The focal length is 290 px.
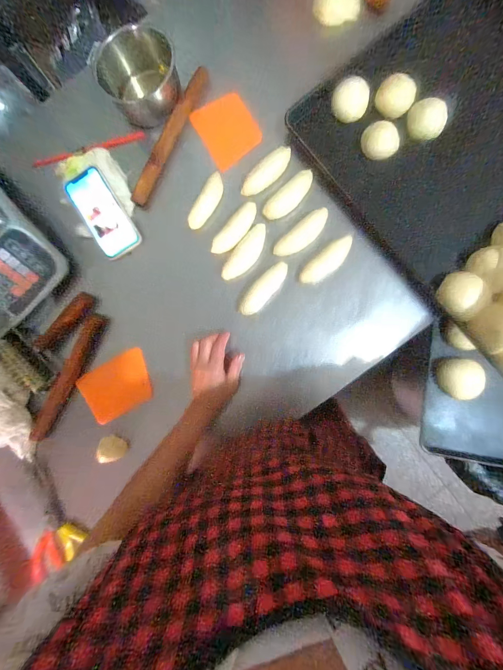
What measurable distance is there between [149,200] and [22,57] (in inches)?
44.77

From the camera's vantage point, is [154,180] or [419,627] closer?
[419,627]

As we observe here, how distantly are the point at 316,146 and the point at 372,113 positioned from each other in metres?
0.116

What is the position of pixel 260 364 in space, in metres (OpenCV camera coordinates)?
(0.017, 0.051, 0.498)

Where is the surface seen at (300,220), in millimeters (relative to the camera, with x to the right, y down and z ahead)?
(86, -199, 497)

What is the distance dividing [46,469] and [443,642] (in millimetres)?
607

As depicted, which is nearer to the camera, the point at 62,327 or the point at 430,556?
the point at 430,556

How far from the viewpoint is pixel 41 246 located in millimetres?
500

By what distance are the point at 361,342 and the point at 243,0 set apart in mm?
1320

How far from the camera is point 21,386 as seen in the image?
0.503 metres

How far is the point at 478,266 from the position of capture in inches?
17.21

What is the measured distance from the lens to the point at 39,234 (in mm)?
501

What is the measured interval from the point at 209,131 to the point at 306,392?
1.694 feet

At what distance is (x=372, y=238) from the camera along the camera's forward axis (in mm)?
480

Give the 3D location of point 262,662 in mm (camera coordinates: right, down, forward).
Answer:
(6, 170, 148)

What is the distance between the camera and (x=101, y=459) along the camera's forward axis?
481 mm

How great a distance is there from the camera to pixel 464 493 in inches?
26.36

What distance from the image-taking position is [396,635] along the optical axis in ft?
0.485

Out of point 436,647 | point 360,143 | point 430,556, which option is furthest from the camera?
point 360,143

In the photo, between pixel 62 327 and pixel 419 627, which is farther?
pixel 62 327

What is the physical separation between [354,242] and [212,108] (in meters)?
0.359

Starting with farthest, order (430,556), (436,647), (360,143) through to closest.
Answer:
(360,143)
(430,556)
(436,647)

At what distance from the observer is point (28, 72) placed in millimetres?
1083
